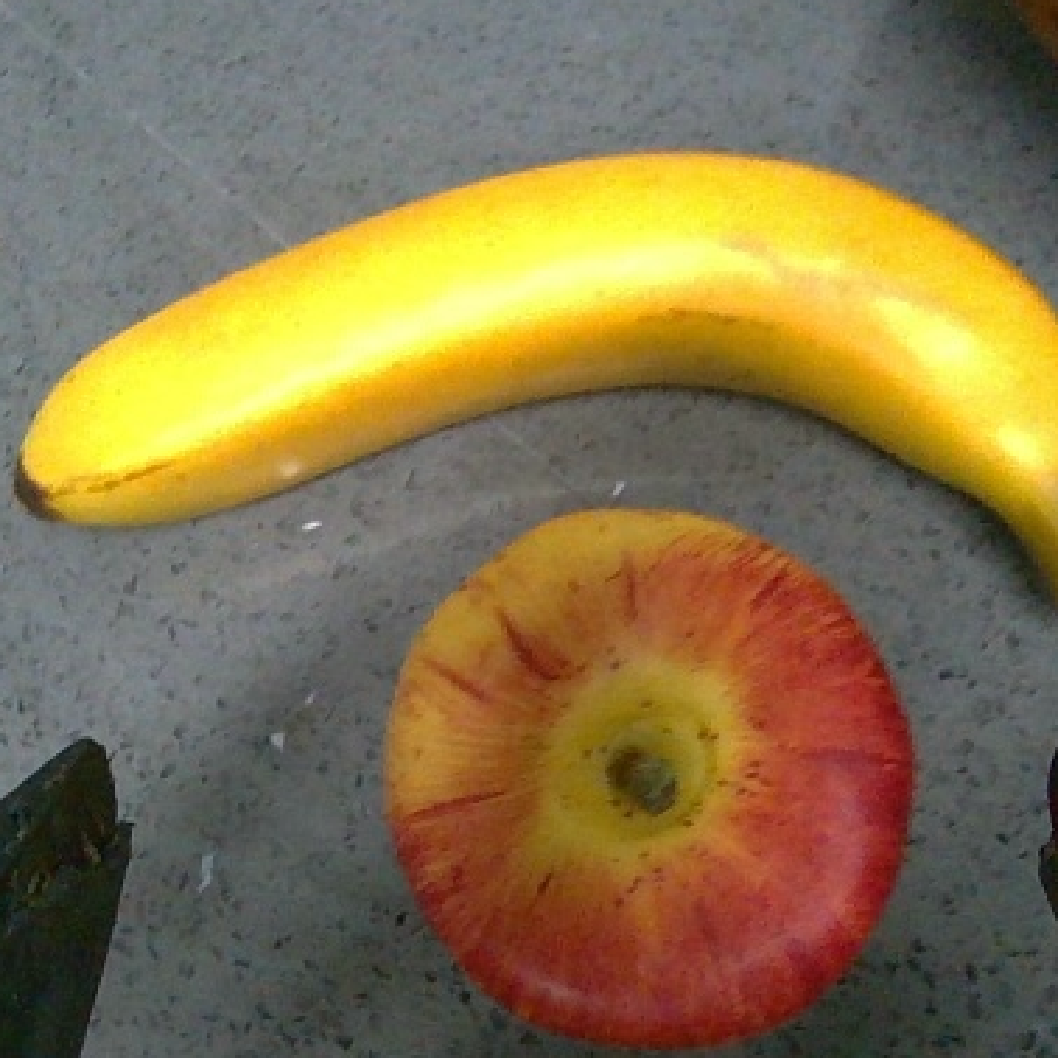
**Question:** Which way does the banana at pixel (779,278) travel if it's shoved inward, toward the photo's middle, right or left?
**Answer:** Left.

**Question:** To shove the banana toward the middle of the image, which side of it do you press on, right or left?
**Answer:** Right.

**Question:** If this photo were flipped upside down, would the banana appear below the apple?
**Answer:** Yes.

